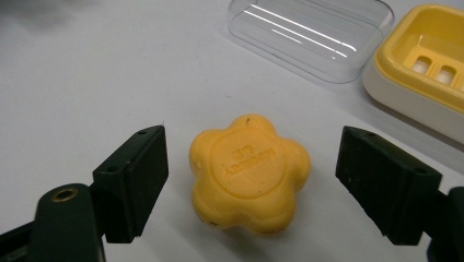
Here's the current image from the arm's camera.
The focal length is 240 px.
Does the yellow flower-shaped soap near (x=250, y=174) fit in 3.8 cm of space side to side?

No

When you look at this picture and think about how far things are from the camera, which would you say is nearer, the yellow flower-shaped soap near (x=250, y=174) or the yellow soap dish near (x=432, y=60)?

The yellow flower-shaped soap

Kindly provide the distance between the yellow flower-shaped soap near (x=250, y=174) and the yellow soap dish near (x=432, y=60).

About 18.3 cm

